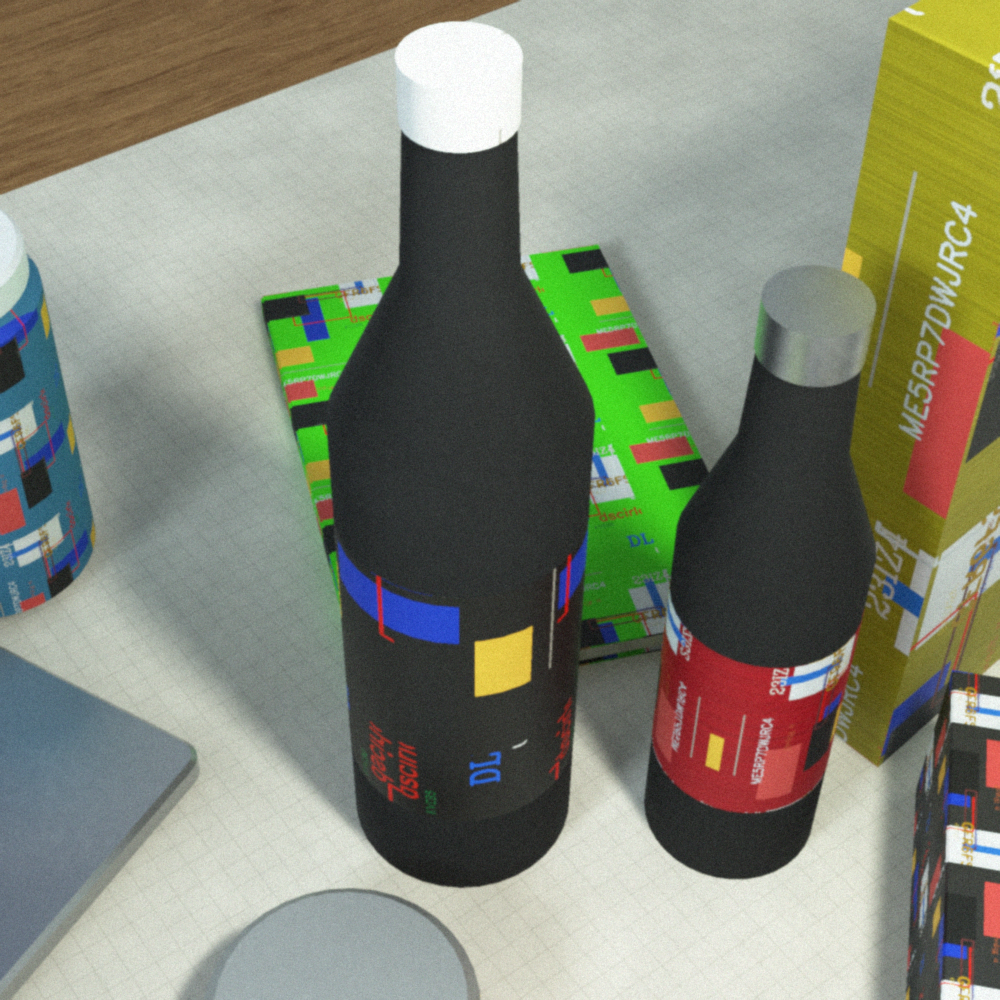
> Can you measure the bottle @ 461,497 to the spot at 57,688?
About 24.3 cm.
> Measure the straight-line distance from the spot at 699,754 to the spot at 292,311.
About 32.7 cm.
> what is distance of the spot at 886,551 to the camera
About 58.6 cm.
> How far into the scene is the bottle @ 461,497, counting from the camera?
About 47.9 cm.
> Estimate how far the spot at 886,551 lies from the spot at 128,868 in the physical scene.
About 27.8 cm.
